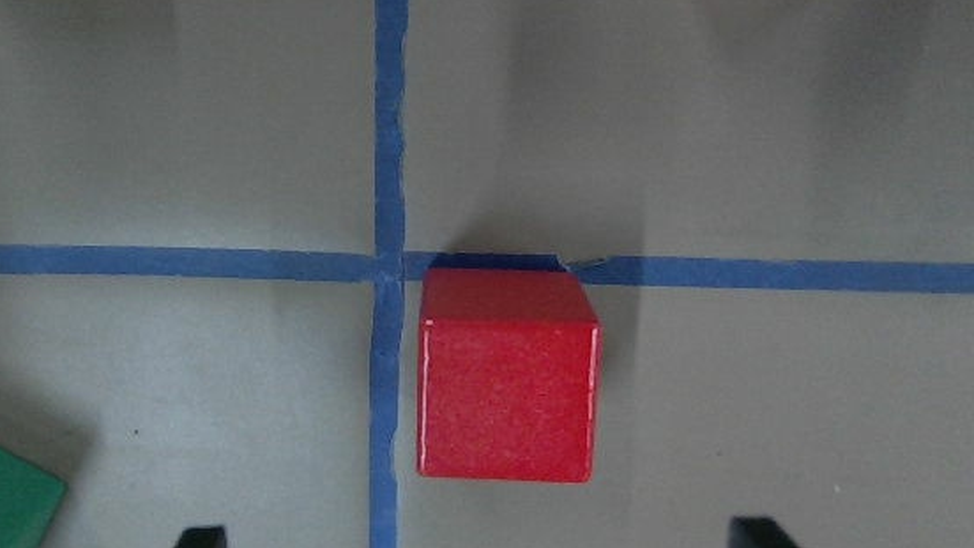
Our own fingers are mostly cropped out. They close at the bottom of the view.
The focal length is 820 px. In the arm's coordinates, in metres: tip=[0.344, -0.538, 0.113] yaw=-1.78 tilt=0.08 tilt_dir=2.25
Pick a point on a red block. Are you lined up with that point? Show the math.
Red block: pixel (508, 368)
Where the gripper would land: (468, 412)
Offset right in the image ≈ 0.012 m
Offset up in the image ≈ 0.013 m
Image right, in the arm's axes = (cos(yaw), sin(yaw)) = (cos(-1.78), sin(-1.78)) = (-0.208, -0.978)
Image up, in the arm's axes = (-sin(yaw), cos(yaw)) = (0.978, -0.208)
Move = offset right × image right + offset up × image up = 0.012 × (-0.208, -0.978) + 0.013 × (0.978, -0.208) = (0.010, -0.014) m
Target = tip + move = (0.344, -0.538) + (0.010, -0.014) = (0.354, -0.552) m
Distance to move = √(0.010² + (-0.014)²) = 0.017 m
Lined up (within 0.02 m)? 0.017 < 0.02, so yes
